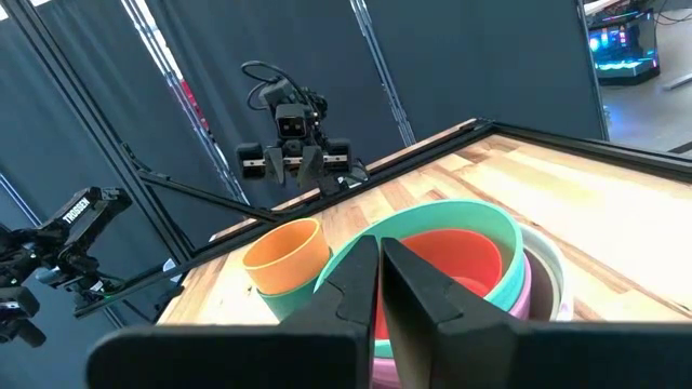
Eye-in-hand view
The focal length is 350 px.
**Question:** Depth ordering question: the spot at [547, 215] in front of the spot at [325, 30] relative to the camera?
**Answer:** yes

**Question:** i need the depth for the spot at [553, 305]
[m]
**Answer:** 0.22m

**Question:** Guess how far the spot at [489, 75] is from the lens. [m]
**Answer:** 1.55m

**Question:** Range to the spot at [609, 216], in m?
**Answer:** 0.37m

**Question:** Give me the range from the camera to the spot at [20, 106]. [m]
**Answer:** 1.52m

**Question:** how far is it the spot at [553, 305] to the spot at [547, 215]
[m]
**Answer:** 0.23m

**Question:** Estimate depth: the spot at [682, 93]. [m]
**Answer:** 2.41m

